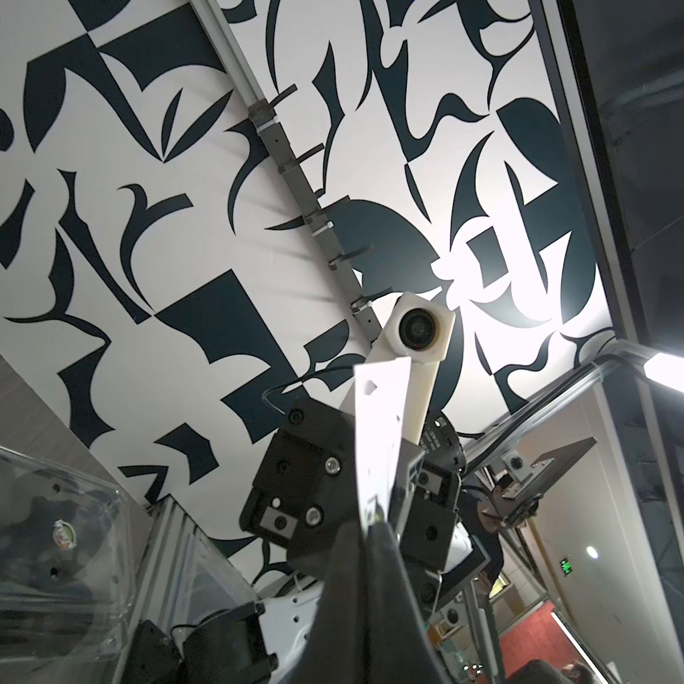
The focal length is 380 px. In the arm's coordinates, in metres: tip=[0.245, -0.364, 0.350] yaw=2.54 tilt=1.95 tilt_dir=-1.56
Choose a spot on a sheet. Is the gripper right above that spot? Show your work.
Sheet: at (378, 438)
Where the gripper would land: (358, 545)
Gap right in the image ≈ -0.016 m (measured parallel to the ground, though from here the point appears right of the landing spot)
Gap up in the image ≈ -0.003 m
Image right, in the arm's axes = (cos(yaw), sin(yaw)) = (cos(2.54), sin(2.54)) = (-0.824, 0.566)
Image up, in the arm's axes = (-sin(yaw), cos(yaw)) = (-0.566, -0.824)
Move = gap right * image right + gap up * image up = -0.016 * (-0.824, 0.566) + (-0.003) * (-0.566, -0.824) = (0.015, -0.007) m
New position = tip + move = (0.245, -0.364) + (0.015, -0.007) = (0.260, -0.371) m
Length of the move = sqrt(0.015^2 + (-0.007)^2) = 0.017 m
Lined up (within 0.02 m)? 0.017 < 0.02, so yes
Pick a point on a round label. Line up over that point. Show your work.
Round label: at (66, 535)
Where the gripper would land: (358, 545)
Gap right in the image ≈ -0.096 m
Gap up in the image ≈ 0.257 m
Image right, in the arm's axes = (cos(yaw), sin(yaw)) = (cos(2.54), sin(2.54)) = (-0.824, 0.566)
Image up, in the arm's axes = (-sin(yaw), cos(yaw)) = (-0.566, -0.824)
Move = gap right * image right + gap up * image up = -0.096 * (-0.824, 0.566) + 0.257 * (-0.566, -0.824) = (-0.066, -0.266) m
New position = tip + move = (0.245, -0.364) + (-0.066, -0.266) = (0.179, -0.630) m
Length of the move = sqrt((-0.066)^2 + (-0.266)^2) = 0.274 m
Lined up before the move (within 0.02 m)? 0.274 >= 0.02, so no
